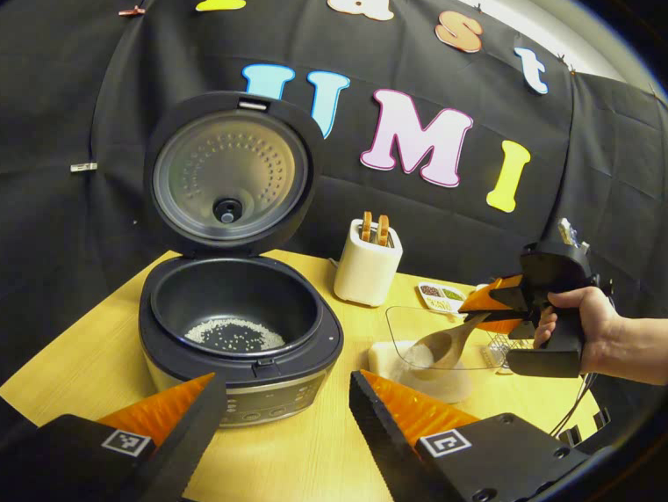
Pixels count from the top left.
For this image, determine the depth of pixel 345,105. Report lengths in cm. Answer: Roughly 73.3 cm from the viewpoint.
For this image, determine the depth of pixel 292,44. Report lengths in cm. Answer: Roughly 64.1 cm from the viewpoint.
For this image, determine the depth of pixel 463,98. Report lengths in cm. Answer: Roughly 73.2 cm from the viewpoint.
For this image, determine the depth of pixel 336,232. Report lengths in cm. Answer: Roughly 86.5 cm from the viewpoint.
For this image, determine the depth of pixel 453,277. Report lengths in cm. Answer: Roughly 95.6 cm from the viewpoint.
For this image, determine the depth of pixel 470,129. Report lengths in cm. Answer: Roughly 77.5 cm from the viewpoint.
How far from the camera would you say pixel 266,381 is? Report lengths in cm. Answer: Looks like 21.8 cm.
